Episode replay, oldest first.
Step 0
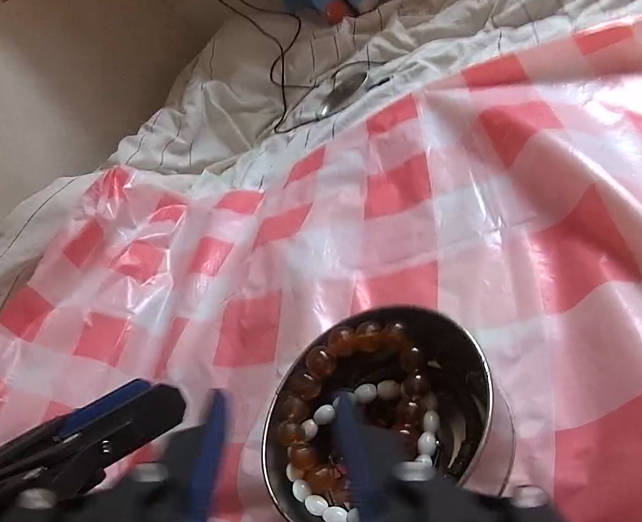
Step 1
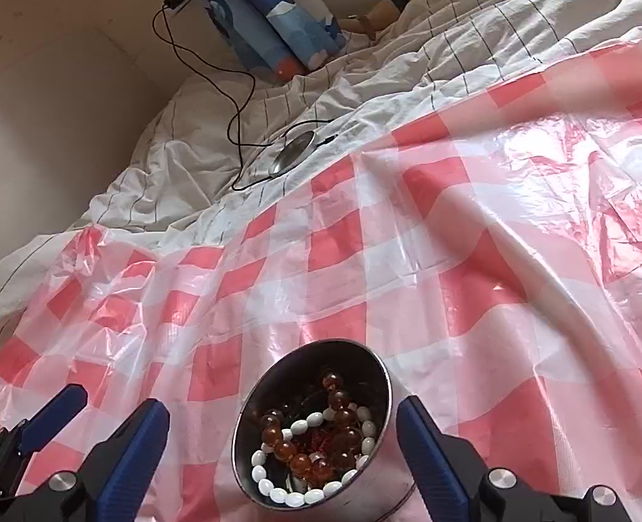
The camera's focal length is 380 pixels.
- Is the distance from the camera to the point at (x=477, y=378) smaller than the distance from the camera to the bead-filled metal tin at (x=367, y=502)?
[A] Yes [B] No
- B
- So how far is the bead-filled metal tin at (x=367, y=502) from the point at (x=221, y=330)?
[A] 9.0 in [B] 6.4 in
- A
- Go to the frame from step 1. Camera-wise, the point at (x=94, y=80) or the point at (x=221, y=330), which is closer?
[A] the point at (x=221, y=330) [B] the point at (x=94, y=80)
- A
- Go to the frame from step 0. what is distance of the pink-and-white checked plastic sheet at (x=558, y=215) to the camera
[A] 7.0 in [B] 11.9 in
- A
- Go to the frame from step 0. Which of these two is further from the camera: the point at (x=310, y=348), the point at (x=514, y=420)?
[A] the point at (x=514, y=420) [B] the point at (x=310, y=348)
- B
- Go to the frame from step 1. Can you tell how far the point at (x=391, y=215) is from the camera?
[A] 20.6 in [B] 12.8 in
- B
